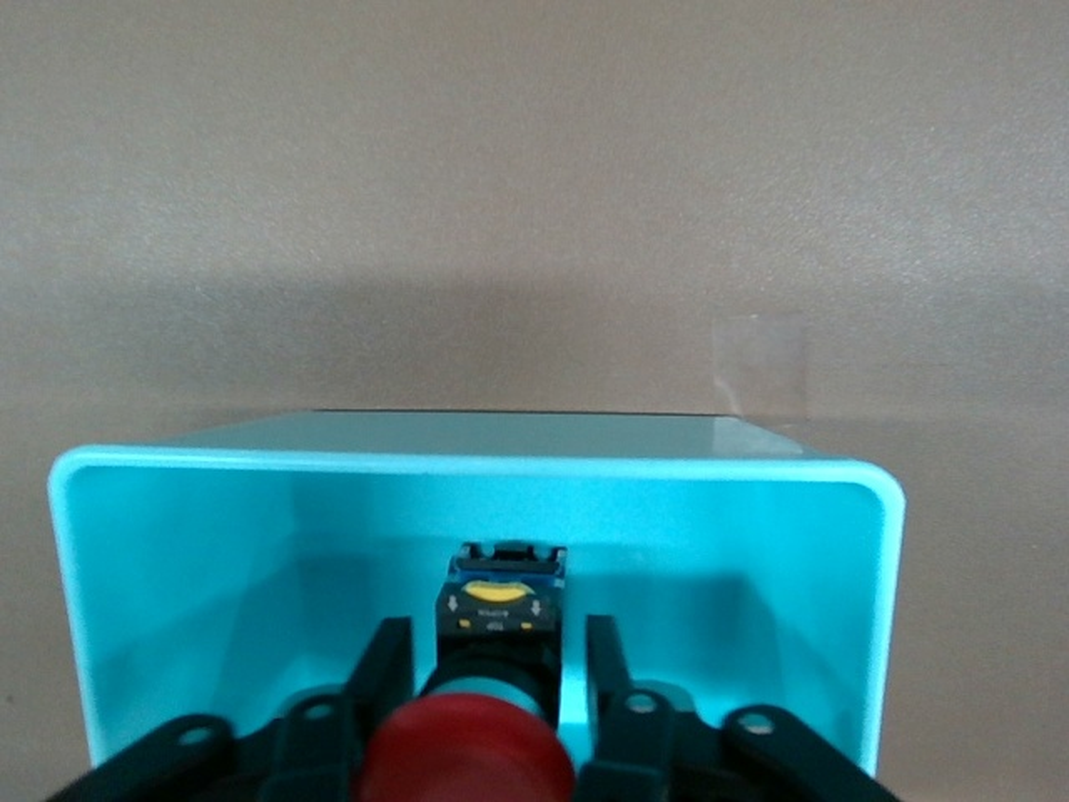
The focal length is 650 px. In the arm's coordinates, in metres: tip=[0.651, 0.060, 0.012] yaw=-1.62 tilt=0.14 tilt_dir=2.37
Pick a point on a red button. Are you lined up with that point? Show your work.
Red button: pixel (468, 756)
Spot straight below the gripper: (514, 597)
Offset right in the image ≈ 0.004 m
Offset up in the image ≈ 0.015 m (measured in the arm's xy plane; from this camera angle, the point appears below the landing spot)
Image right, in the arm's axes = (cos(yaw), sin(yaw)) = (cos(-1.62), sin(-1.62)) = (-0.049, -0.999)
Image up, in the arm's axes = (-sin(yaw), cos(yaw)) = (0.999, -0.049)
Move = offset right · image right + offset up · image up = 0.004 · (-0.049, -0.999) + 0.015 · (0.999, -0.049) = (0.015, -0.005) m
Goal = tip + move = (0.651, 0.060) + (0.015, -0.005) = (0.666, 0.055) m
Length of the move = √(0.015² + (-0.005)²) = 0.016 m
Lined up (within 0.02 m)? 0.016 < 0.02, so yes
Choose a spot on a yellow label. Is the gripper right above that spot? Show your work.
Yellow label: pixel (491, 593)
Spot straight below the gripper: (514, 597)
Offset right in the image ≈ 0.001 m
Offset up in the image ≈ 0.021 m
Image right, in the arm's axes = (cos(yaw), sin(yaw)) = (cos(-1.62), sin(-1.62)) = (-0.049, -0.999)
Image up, in the arm's axes = (-sin(yaw), cos(yaw)) = (0.999, -0.049)
Move = offset right · image right + offset up · image up = 0.001 · (-0.049, -0.999) + 0.021 · (0.999, -0.049) = (0.021, -0.002) m
Goal = tip + move = (0.651, 0.060) + (0.021, -0.002) = (0.672, 0.058) m
Length of the move = √(0.021² + (-0.002)²) = 0.021 m
Lined up (within 0.02 m)? 0.021 ≥ 0.02, so no
